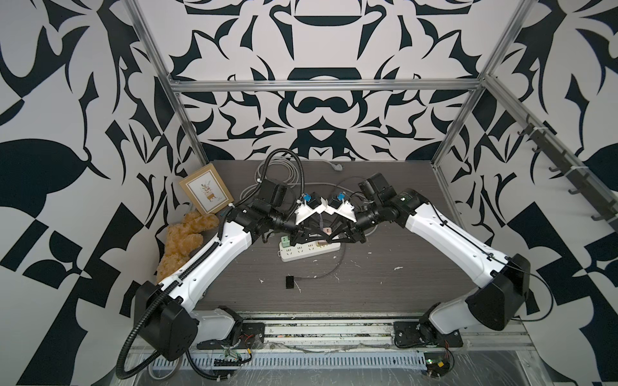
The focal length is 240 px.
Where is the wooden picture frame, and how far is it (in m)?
(205, 188), 0.986 m
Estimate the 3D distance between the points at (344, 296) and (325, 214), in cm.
37.9
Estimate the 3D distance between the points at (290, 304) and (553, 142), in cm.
90.0
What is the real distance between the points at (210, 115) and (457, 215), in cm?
117.8
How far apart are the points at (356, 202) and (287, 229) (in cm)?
19.4
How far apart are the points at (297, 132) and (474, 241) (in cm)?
85.0
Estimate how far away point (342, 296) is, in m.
0.838
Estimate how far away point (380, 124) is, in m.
1.115
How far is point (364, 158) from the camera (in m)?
1.268
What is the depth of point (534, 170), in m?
0.737
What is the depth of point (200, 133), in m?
1.132
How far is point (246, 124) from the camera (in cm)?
109.4
